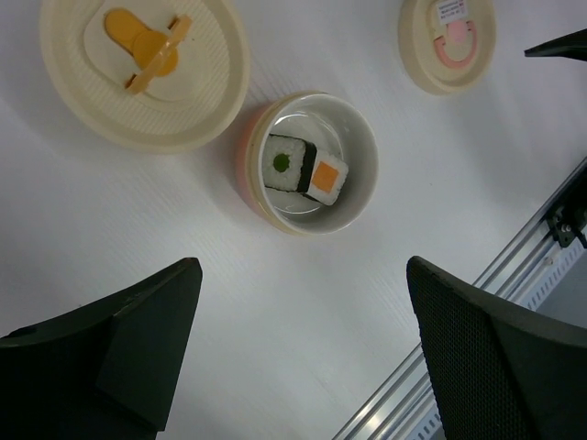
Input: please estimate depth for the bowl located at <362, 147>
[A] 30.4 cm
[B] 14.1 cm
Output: A
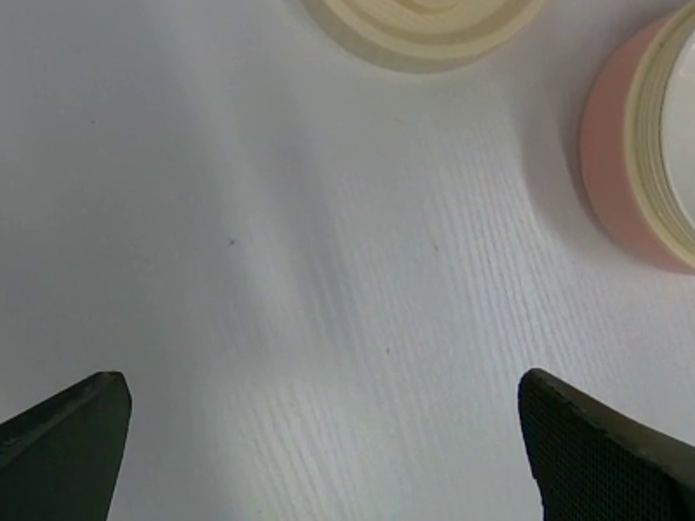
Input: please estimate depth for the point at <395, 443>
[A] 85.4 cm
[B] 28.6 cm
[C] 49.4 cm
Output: B
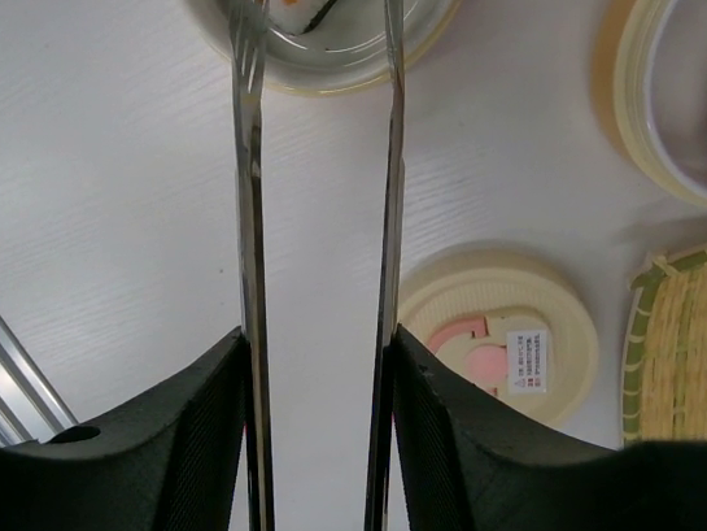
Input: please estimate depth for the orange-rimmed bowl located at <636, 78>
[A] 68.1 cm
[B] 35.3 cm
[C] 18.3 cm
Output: C
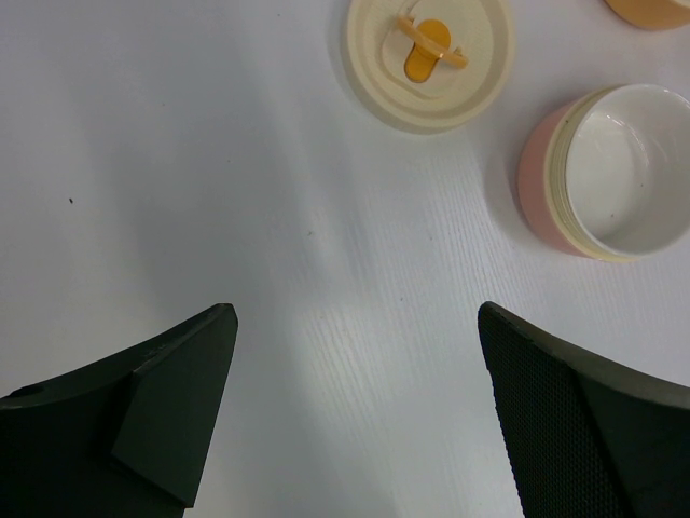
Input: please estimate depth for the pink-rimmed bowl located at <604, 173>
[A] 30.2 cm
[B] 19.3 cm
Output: A
